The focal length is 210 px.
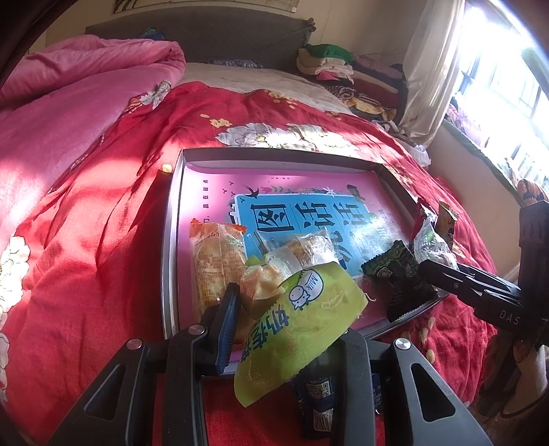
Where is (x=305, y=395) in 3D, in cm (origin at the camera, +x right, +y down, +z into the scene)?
(2.1, 9.7, 10.1)

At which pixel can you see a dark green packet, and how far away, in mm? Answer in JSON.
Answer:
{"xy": [401, 278], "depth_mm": 162}

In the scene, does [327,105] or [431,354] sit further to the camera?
[327,105]

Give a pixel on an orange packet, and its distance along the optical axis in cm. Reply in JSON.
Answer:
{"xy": [214, 261], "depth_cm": 14.3}

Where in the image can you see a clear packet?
(302, 249)

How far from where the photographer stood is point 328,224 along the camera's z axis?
0.222 metres

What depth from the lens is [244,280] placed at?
11.1 cm

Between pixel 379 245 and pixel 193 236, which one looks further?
pixel 379 245

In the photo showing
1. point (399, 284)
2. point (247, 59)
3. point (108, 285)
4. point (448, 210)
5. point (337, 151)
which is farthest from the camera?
point (247, 59)

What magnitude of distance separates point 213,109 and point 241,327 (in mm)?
422

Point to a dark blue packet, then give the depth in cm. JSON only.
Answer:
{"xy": [319, 401], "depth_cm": 9.5}

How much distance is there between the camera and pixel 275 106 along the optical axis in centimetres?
47.8

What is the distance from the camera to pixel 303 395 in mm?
102

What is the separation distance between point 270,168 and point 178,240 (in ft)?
0.496

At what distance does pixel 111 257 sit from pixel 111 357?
87mm

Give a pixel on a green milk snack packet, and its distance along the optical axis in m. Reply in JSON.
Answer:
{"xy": [302, 323], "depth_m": 0.076}

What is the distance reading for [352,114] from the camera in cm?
75.5

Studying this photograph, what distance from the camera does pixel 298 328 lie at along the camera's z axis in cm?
7.5

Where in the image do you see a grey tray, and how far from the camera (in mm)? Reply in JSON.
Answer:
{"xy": [171, 220], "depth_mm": 161}

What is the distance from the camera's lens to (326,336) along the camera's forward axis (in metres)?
0.070

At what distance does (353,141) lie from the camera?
43.5 cm

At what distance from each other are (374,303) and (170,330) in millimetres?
168

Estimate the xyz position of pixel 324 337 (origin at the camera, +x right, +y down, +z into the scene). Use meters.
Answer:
(0.020, 0.038, 0.070)
